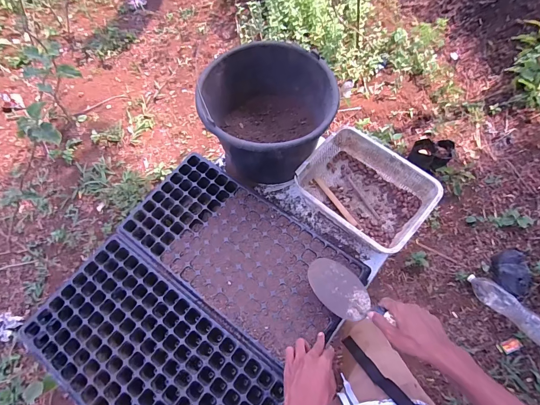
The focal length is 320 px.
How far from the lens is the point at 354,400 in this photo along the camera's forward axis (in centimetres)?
53.5

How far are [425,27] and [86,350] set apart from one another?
2245 millimetres

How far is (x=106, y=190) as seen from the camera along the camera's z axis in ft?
5.320

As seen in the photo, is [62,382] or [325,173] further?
[325,173]

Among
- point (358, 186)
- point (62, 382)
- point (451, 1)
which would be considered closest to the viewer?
point (62, 382)

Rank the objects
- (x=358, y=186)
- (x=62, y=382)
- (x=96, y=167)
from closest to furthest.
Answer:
1. (x=62, y=382)
2. (x=358, y=186)
3. (x=96, y=167)

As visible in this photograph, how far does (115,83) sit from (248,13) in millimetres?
924

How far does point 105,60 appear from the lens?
2.047m

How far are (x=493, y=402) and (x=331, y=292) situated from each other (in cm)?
29.4

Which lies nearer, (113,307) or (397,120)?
(113,307)

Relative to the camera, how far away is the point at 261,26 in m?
1.936

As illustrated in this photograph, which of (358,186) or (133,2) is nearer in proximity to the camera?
(358,186)

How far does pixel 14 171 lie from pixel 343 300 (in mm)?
2123

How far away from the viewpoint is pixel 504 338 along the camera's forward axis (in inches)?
48.42

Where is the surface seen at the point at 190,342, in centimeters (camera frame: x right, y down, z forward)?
(-16.1, 28.5, 64.9)

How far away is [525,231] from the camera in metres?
1.442

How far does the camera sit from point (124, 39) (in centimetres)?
216.9

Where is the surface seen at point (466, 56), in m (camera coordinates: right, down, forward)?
(1.252, -0.926, 2.032)

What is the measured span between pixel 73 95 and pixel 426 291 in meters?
2.188

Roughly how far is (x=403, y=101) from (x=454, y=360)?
61.17 inches

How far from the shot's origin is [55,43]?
2097 mm

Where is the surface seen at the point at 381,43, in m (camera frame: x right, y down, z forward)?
(0.653, -0.934, 1.878)

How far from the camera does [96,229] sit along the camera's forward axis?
1.453m
